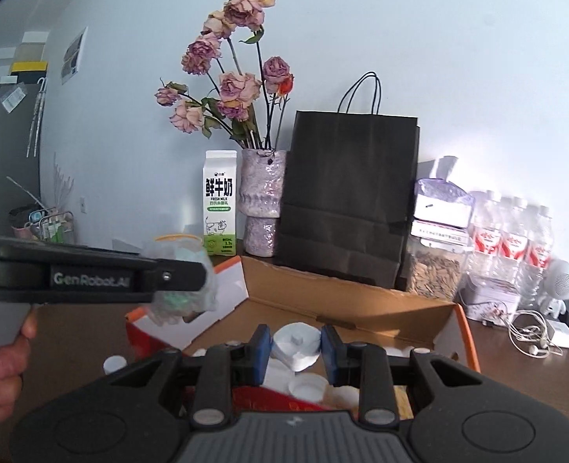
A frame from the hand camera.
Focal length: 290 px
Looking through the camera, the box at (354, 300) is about 384 mm away.
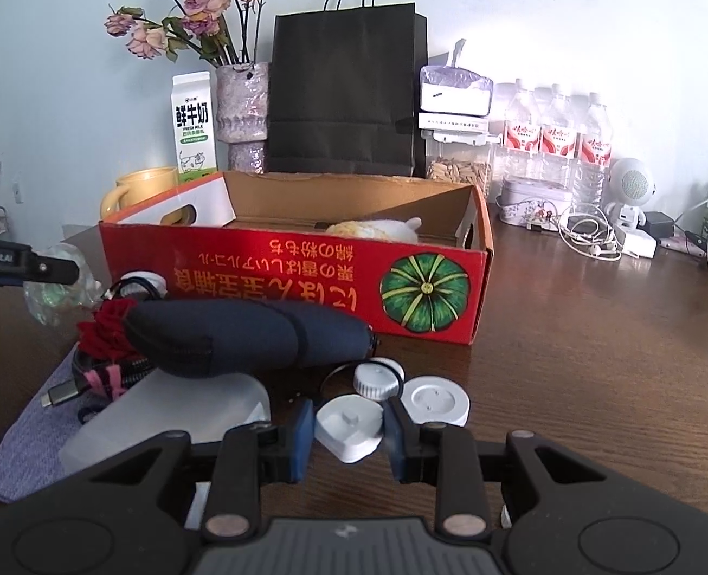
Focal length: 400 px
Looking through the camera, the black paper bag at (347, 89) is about 591 mm away.
